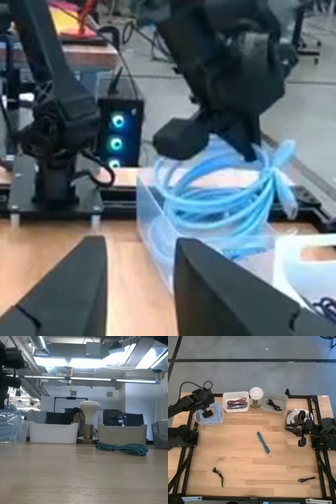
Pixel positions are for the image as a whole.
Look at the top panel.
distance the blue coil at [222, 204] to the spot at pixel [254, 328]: 55.4 cm
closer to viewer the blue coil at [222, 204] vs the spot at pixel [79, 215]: the blue coil at [222, 204]
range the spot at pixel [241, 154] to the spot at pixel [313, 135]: 354.0 cm
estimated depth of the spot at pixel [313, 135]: 406.1 cm
